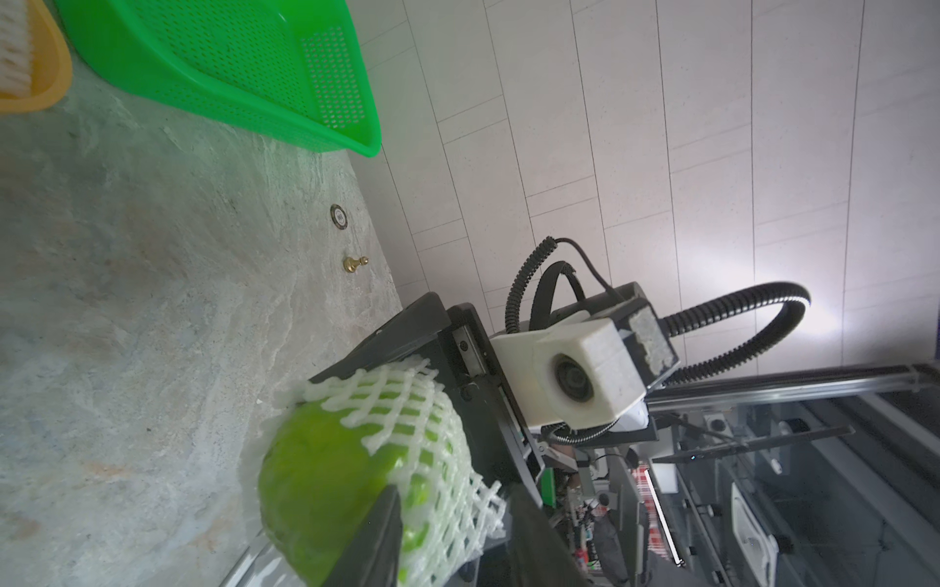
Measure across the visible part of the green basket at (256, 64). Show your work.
Real size ~ 32.7 cm
Edge pixels: (105, 78), (367, 78)
Size in the image = 367 - 105 = 262 px
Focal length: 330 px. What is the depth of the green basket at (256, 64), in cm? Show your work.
Distance = focal length * real size / size in the image = 330 * 32.7 / 262 = 41.2 cm
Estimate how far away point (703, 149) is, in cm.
54.5
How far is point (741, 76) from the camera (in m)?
0.499
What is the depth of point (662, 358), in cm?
13.2
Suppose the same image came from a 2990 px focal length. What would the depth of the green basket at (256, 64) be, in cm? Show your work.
Distance = focal length * real size / size in the image = 2990 * 32.7 / 262 = 373.2 cm
